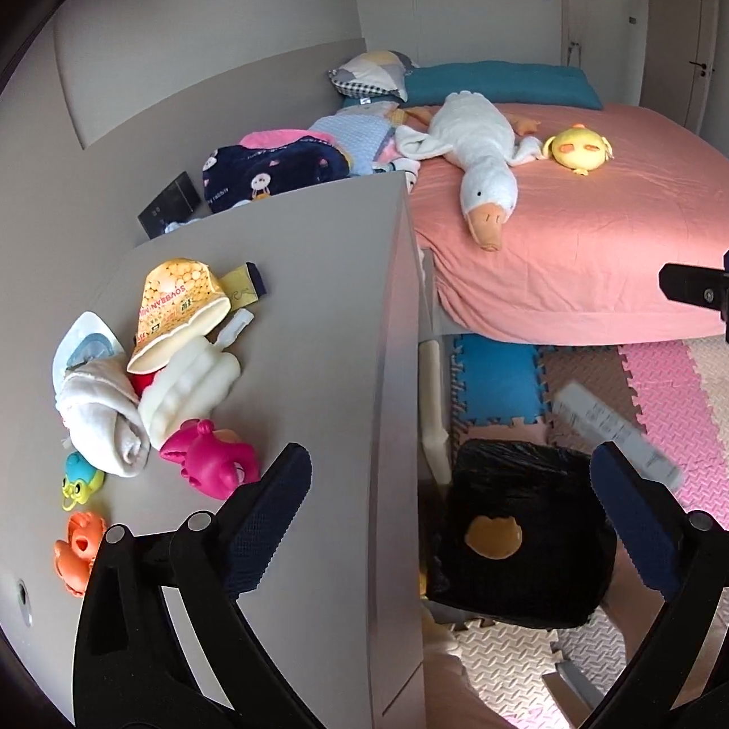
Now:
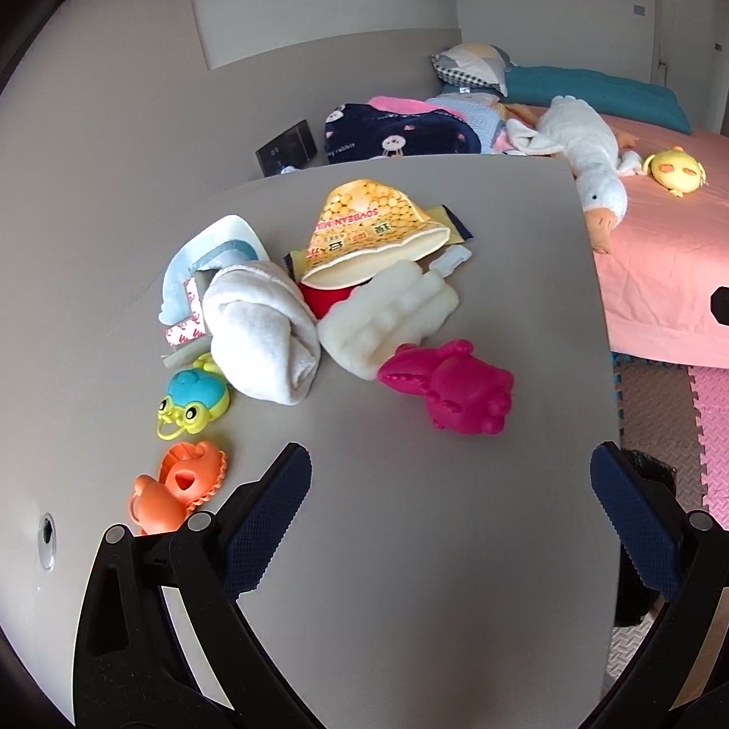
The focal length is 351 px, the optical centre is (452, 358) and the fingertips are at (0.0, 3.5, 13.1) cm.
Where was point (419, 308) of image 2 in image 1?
[196, 386]
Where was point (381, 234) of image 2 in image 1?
[183, 311]
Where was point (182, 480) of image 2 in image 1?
[81, 543]
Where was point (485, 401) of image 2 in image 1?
[217, 475]
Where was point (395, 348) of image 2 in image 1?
[178, 426]
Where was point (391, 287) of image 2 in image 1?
[177, 370]
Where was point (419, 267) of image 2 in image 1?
[207, 341]
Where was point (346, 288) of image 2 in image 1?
[153, 372]
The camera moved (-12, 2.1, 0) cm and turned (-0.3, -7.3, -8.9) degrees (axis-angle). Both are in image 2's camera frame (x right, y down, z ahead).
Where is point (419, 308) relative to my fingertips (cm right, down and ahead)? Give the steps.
Match in image 1: (196, 386)
Lens distortion: too large to triangulate
Depth by eye ~ 19.9 cm
Right of the camera = (x - centre x) * depth / focal length = (419 - 452) * 19.9 / 351 = -1.9 cm
Down from the camera = (y - centre y) * depth / focal length = (308 - 358) * 19.9 / 351 = -2.8 cm
From the fingertips = (right, down, depth) - fingertips = (-1.9, -2.8, 19.9) - (0.0, 3.5, 13.1) = (-1.9, -6.3, 6.8) cm
Between the fingers? no
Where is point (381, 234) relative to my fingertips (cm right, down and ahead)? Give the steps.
Match in image 1: (183, 311)
Lens distortion: too large to triangulate
Depth by eye ~ 23.2 cm
Right of the camera ~ -5.0 cm
Down from the camera ~ -8.8 cm
From the fingertips = (right, down, depth) - fingertips = (-5.0, -8.8, 23.2) - (0.0, 3.5, 13.1) = (-5.0, -12.3, 10.1) cm
Between the fingers? no
